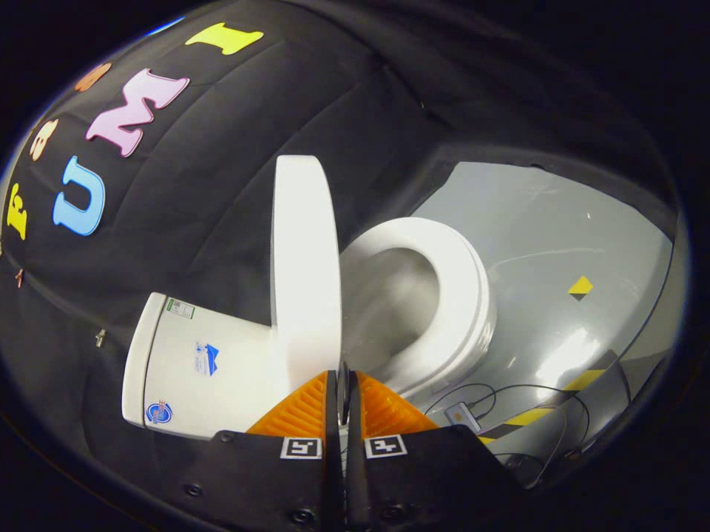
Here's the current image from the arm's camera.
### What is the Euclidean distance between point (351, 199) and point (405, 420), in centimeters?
Best guess: 98.0 centimeters.

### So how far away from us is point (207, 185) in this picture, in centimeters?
Looks like 63.8 centimeters.

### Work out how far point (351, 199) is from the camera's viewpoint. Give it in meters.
Roughly 0.976 meters.

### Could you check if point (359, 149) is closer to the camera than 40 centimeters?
No

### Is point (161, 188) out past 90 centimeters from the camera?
No

